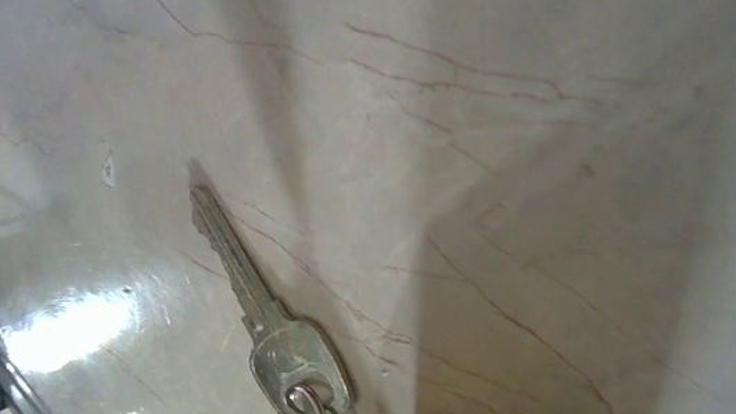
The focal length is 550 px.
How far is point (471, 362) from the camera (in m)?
0.08
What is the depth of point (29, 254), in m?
0.20
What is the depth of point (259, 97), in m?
0.09
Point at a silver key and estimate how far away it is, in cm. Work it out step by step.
Position in the image: (293, 353)
Opposite edges: (198, 184), (306, 383)
Apparent size = √((306 − 198)² + (383 − 184)²) = 226 px
Actual size ≈ 4.5 cm
Distance from the camera = focal length × actual size ÷ apparent size = 550 × 4.5 ÷ 226 = 11.0 cm
